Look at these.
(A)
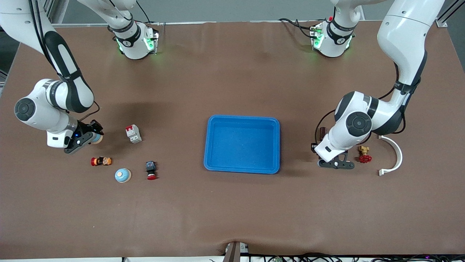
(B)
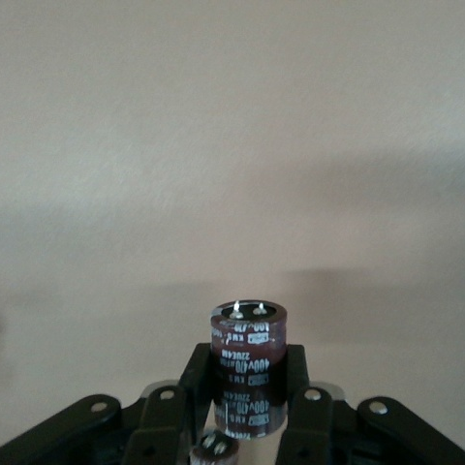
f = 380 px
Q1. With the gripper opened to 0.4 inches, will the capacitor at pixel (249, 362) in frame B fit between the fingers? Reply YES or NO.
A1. NO

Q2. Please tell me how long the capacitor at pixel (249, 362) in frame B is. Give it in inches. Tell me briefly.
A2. My estimate is 2.0 inches.

